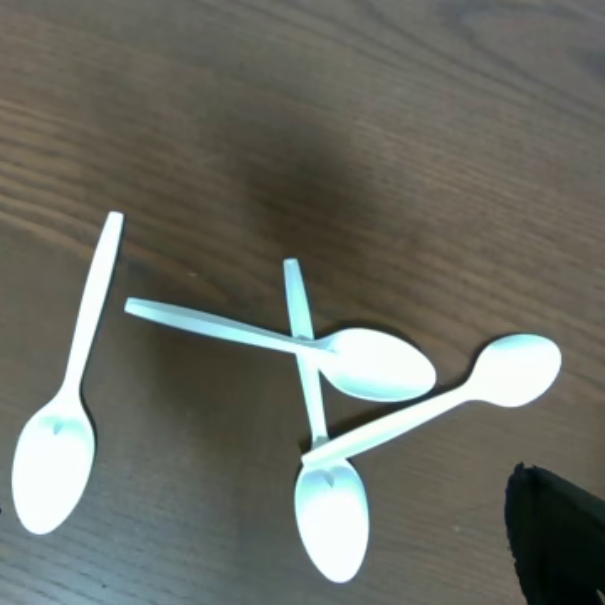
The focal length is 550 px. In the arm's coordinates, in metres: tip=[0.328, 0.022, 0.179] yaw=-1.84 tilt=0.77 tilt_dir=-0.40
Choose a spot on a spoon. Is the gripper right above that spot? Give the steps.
Spoon: at (56, 446)
Spot straight below the gripper: (191, 484)
Error right in the picture: about -0.067 m
Error up in the picture: about 0.017 m
Picture right, in the arm's axes = (cos(yaw), sin(yaw)) = (cos(-1.84), sin(-1.84)) = (-0.266, -0.964)
Picture up, in the arm's axes = (-sin(yaw), cos(yaw)) = (0.964, -0.266)
Move = error right * picture right + error up * picture up = -0.067 * (-0.266, -0.964) + 0.017 * (0.964, -0.266) = (0.034, 0.060) m
Goal = tip + move = (0.328, 0.022) + (0.034, 0.060) = (0.362, 0.082) m
Distance to move = sqrt(0.034^2 + 0.060^2) = 0.069 m
Lined up (within 0.02 m)? 0.069 >= 0.02, so no
